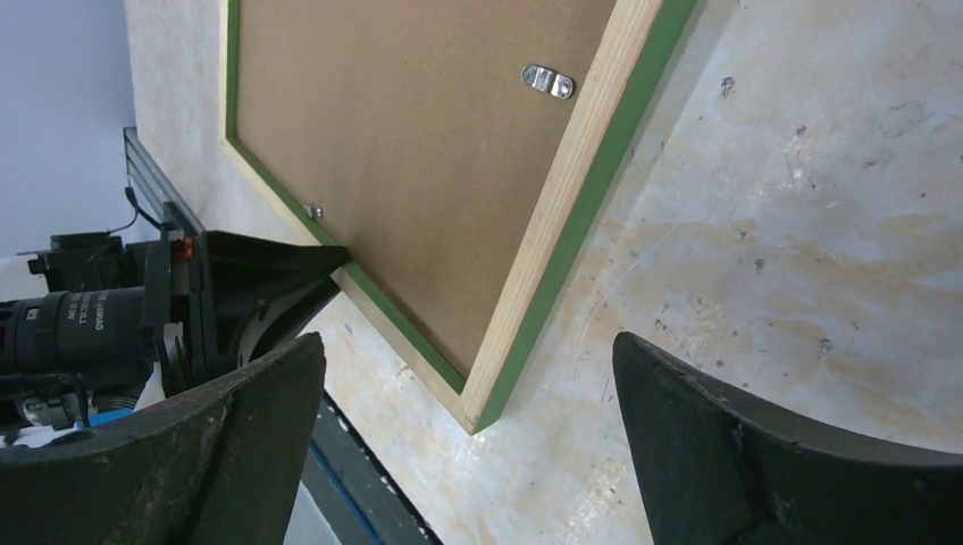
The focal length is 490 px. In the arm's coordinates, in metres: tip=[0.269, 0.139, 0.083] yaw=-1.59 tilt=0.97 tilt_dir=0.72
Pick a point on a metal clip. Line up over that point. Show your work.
Metal clip: pixel (539, 78)
Going straight down, the gripper lands at: (594, 300)
Gap right in the picture ≈ -0.020 m
Gap up in the picture ≈ 0.086 m
Picture right, in the arm's axes = (cos(yaw), sin(yaw)) = (cos(-1.59), sin(-1.59)) = (-0.019, -1.000)
Picture up, in the arm's axes = (-sin(yaw), cos(yaw)) = (1.000, -0.019)
Move = gap right · picture right + gap up · picture up = -0.020 · (-0.019, -1.000) + 0.086 · (1.000, -0.019) = (0.086, 0.018) m
Goal = tip + move = (0.269, 0.139) + (0.086, 0.018) = (0.355, 0.157) m
Length of the move = √(0.086² + 0.018²) = 0.088 m
Lined up before the move (within 0.02 m)? 0.088 ≥ 0.02, so no
